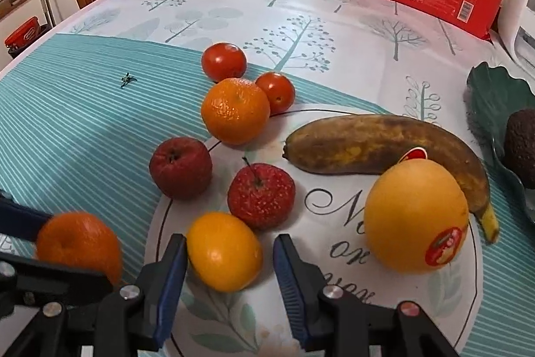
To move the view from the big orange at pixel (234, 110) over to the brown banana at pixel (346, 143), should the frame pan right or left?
right

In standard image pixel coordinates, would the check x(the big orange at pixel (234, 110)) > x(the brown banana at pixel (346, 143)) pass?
no

